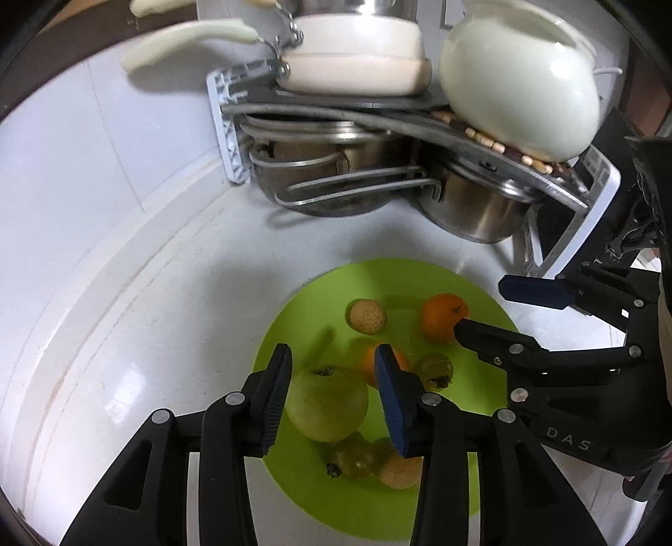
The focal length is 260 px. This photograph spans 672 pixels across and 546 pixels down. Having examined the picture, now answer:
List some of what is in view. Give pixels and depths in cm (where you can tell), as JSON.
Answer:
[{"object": "white tiled wall", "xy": [84, 147]}, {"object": "green apple", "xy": [325, 403], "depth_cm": 12.7}, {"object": "pale round pot", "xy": [516, 80]}, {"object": "lime-green plate", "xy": [293, 331], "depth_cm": 18.7}, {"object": "white rack", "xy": [229, 125], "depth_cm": 24.0}, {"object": "tan round fruit", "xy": [367, 315], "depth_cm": 18.3}]

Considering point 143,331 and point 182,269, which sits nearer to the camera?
point 143,331

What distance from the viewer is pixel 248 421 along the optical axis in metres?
0.071

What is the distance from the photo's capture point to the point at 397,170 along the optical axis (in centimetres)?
23.1

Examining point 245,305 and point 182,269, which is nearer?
point 245,305

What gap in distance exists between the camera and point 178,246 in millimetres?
260

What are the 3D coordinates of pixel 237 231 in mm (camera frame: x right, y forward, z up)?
(-108, 273, 60)

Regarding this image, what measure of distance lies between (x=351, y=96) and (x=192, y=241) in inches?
8.96

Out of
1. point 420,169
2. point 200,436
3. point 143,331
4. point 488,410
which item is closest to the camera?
point 200,436

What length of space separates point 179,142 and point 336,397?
30.6 cm

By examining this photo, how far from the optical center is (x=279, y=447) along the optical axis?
0.137m

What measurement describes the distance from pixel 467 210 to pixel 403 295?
122mm

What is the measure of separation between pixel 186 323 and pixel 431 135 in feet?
0.845

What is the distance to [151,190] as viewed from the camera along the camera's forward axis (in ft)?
0.745

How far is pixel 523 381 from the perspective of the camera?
0.265ft

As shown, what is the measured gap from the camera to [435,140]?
164 millimetres

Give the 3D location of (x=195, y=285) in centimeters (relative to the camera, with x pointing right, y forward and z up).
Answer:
(-13.6, 22.9, -0.1)

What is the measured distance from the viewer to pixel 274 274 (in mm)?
238
